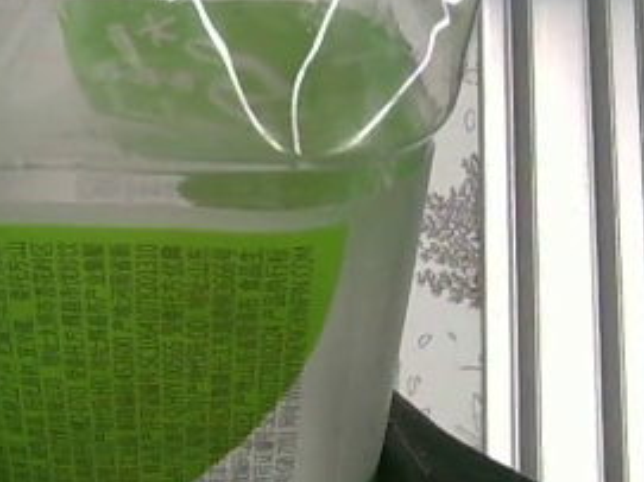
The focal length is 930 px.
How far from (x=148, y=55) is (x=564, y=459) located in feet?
0.93

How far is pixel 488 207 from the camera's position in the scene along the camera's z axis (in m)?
0.34

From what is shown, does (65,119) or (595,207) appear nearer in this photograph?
(65,119)

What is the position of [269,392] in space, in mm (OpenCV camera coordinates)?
(-5, 14, 87)

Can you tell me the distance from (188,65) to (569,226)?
28.7 cm

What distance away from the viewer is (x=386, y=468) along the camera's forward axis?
10.7cm

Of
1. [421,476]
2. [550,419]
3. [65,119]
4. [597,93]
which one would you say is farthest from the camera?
[597,93]

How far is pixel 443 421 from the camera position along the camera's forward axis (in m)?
0.32

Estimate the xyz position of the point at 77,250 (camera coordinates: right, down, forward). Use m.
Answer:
(-0.020, 0.001, 0.076)

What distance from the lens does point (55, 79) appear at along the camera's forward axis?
0.07m

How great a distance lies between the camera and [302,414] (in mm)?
90

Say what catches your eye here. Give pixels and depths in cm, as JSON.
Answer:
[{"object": "label", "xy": [172, 400], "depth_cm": 8.5}]

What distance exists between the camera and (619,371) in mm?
336

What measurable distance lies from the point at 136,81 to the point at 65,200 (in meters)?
0.01

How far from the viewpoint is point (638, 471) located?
331 millimetres

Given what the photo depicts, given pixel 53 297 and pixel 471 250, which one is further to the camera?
pixel 471 250

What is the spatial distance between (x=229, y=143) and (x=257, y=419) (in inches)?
1.13

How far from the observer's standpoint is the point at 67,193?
0.07m
